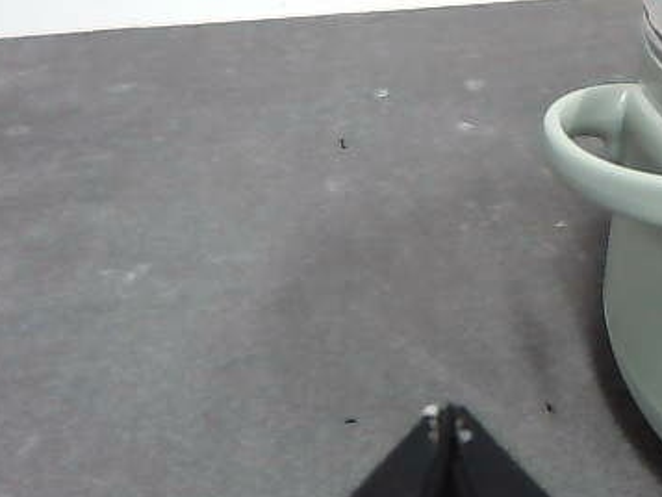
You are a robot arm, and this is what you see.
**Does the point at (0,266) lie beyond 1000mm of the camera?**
No.

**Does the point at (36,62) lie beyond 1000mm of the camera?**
No.

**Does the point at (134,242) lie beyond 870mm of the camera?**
No.

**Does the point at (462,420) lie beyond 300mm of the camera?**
No.

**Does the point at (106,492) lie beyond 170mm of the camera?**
Yes.

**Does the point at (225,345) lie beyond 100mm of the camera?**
Yes.

